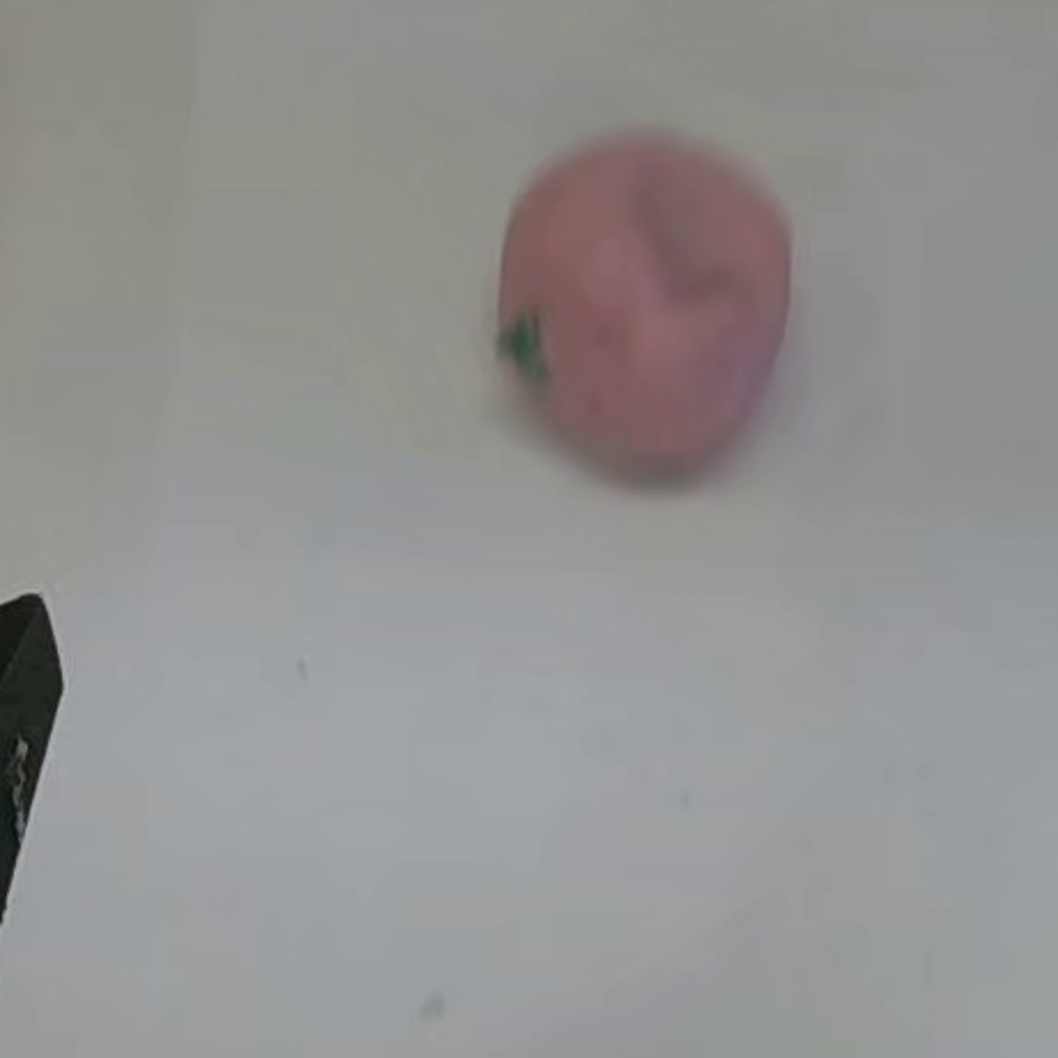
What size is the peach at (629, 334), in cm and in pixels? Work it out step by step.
Physical size ≈ 6.6 cm
Edge pixels: (589, 461), (691, 142)
Apparent size = √((691 − 589)² + (461 − 142)²) = 335 px
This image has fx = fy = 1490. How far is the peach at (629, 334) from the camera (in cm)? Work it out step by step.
Depth = focal length × physical size / apparent size = 1490 × 6.6 / 335 = 29.4 cm
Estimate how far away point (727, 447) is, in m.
0.317
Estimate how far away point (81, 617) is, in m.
0.305
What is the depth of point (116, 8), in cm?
34.3
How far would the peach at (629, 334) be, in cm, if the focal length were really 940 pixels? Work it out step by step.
Depth = focal length × physical size / apparent size = 940 × 6.6 / 335 = 18.5 cm
